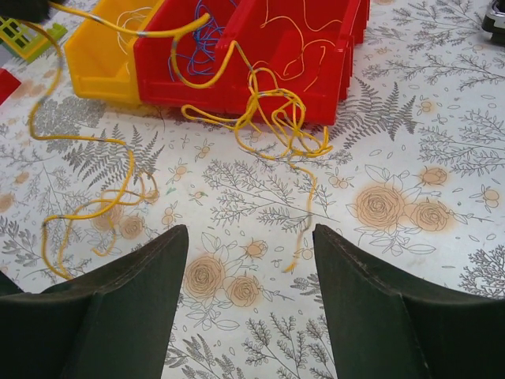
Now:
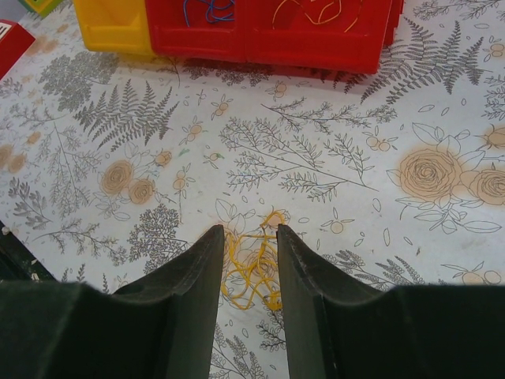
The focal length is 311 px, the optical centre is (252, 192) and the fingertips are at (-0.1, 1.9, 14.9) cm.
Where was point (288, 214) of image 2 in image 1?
[266, 244]
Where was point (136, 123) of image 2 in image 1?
[125, 164]
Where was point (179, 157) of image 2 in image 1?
[166, 195]
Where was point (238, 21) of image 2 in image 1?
[218, 80]
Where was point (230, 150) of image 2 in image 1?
[212, 189]
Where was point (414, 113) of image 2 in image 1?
[366, 156]
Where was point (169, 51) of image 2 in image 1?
[155, 101]
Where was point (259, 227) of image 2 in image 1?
[241, 257]
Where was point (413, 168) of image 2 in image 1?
[366, 202]
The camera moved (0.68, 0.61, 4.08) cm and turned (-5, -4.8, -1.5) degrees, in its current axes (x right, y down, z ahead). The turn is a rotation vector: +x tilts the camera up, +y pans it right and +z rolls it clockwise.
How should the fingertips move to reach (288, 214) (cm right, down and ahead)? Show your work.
In image 1: (266, 244)
Lens distortion: small
With the camera's turn undone = (266, 244) rotated by (5, 4.8, 1.5) degrees = (291, 217)
Parallax in x = 291 - 288 = 3 px, too small to triangulate
Estimated depth: about 24.7 cm
Right of the camera = (x - centre x) * depth / focal length = (288 - 252) * 24.7 / 311 = 2.9 cm
Down from the camera = (y - centre y) * depth / focal length = (214 - 192) * 24.7 / 311 = 1.7 cm
From the fingertips = (right, down, depth) - fingertips = (2.9, 1.7, 24.7) - (-0.1, 1.9, 14.9) = (3.0, -0.2, 9.8) cm
Between the fingers? no
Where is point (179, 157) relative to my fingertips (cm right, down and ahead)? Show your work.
In image 1: (166, 195)
Lens distortion: small
With the camera's turn undone = (166, 195) rotated by (5, 4.8, 1.5) degrees = (194, 166)
Parallax in x = 194 - 179 = 15 px
Pixels from centre = 194 - 252 = -58 px
Depth = (focal length * move right - pixels from centre * move ahead) / parallax = (311 * 0.68 - (-58) * 4.08) / 15 = (211.48 - (-236.64)) / 15 = 448.12 / 15 = 29.9 cm
Right of the camera = (x - centre x) * depth / focal length = (179 - 252) * 29.9 / 311 = -7.0 cm
Down from the camera = (y - centre y) * depth / focal length = (157 - 192) * 29.9 / 311 = -3.4 cm
From the fingertips = (right, down, depth) - fingertips = (-7.0, -3.4, 29.9) - (-0.1, 1.9, 14.9) = (-6.9, -5.3, 15.0) cm
Between the fingers? no
